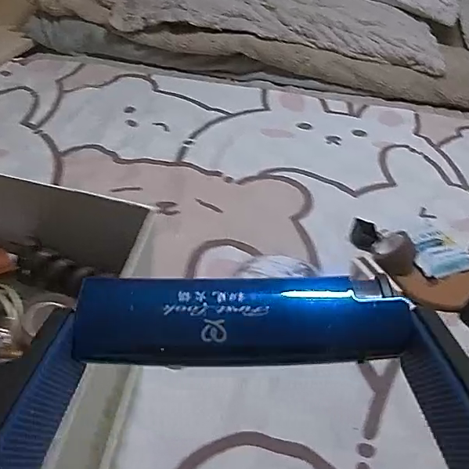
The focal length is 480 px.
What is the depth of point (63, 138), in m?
0.62
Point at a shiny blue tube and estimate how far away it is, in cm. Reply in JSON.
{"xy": [189, 322], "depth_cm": 10.5}
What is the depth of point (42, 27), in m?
0.89
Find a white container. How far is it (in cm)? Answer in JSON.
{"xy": [97, 231], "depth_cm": 33.1}
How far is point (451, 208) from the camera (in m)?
0.57
